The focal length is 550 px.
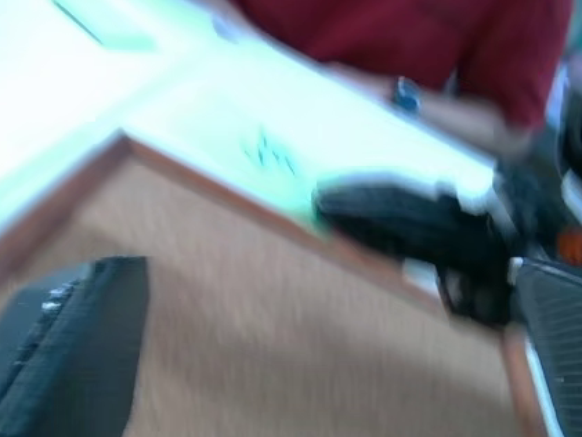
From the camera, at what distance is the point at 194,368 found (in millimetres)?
222

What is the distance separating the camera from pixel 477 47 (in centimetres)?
82.6

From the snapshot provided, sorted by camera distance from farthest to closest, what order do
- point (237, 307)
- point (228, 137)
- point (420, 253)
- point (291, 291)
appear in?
point (228, 137) → point (291, 291) → point (237, 307) → point (420, 253)

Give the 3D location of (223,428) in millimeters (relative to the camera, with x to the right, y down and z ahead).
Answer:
(-26, 81, 206)

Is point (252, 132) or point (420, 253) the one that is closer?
point (420, 253)

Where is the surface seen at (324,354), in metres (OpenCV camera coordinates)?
(0.016, 0.066, 0.262)

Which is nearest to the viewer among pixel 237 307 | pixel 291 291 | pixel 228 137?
pixel 237 307

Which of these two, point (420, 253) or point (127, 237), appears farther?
point (127, 237)

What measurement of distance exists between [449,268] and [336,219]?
55 millimetres

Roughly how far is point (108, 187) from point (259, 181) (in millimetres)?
125

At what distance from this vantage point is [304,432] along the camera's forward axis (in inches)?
8.70

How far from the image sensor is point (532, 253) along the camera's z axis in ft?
0.72

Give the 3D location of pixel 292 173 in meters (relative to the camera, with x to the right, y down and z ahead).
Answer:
(0.001, -0.034, 0.421)

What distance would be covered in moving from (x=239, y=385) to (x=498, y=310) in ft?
0.38

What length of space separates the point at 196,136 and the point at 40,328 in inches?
13.48

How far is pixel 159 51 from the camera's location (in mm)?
490

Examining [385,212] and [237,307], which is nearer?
[385,212]

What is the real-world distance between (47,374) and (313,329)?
0.22 metres

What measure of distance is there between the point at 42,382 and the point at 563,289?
0.259 ft

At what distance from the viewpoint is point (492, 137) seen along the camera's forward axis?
817mm

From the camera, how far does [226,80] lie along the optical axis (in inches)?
19.99

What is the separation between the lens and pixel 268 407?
0.731ft

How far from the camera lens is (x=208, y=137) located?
0.41 metres
